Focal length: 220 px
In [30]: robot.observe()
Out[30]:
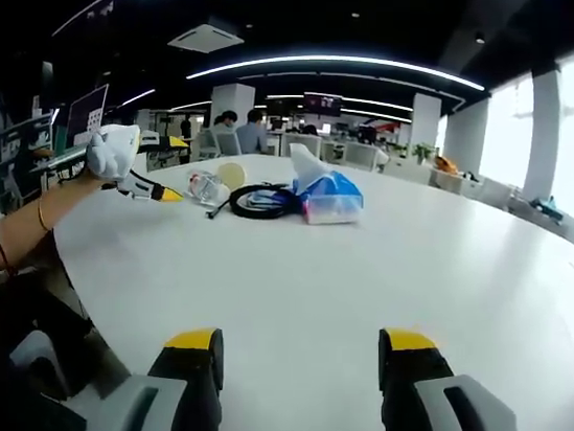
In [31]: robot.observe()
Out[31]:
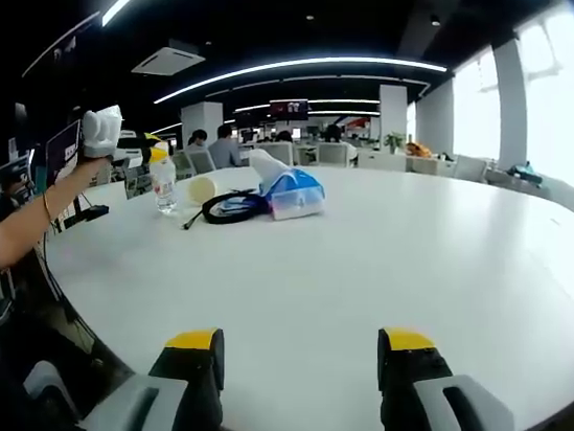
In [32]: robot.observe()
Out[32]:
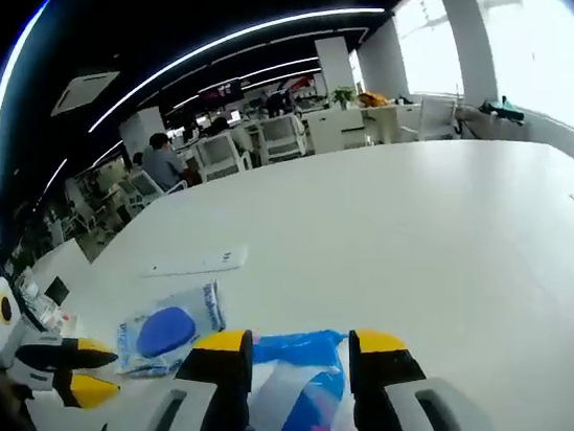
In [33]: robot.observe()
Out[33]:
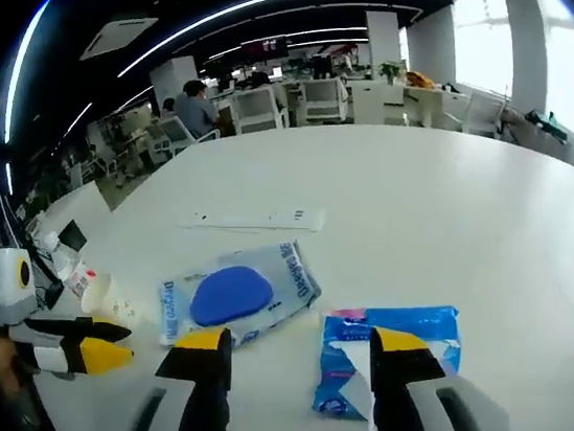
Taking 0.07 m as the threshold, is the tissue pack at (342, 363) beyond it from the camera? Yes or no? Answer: Yes.
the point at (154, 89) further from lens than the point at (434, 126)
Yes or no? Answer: Yes.
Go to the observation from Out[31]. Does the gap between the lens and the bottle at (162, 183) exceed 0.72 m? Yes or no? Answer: No.
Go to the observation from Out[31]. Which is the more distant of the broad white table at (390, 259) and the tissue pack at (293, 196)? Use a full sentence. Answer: Between the broad white table at (390, 259) and the tissue pack at (293, 196), the one lying at greater depth is the tissue pack.
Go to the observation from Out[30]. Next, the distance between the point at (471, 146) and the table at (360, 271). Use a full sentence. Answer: A string stretched from the point at (471, 146) to the table at (360, 271) would measure 5.347 m.
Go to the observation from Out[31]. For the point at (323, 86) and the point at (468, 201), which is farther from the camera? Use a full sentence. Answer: Measured from the camera, the farther of the point at (323, 86) and the point at (468, 201) is the point at (323, 86).
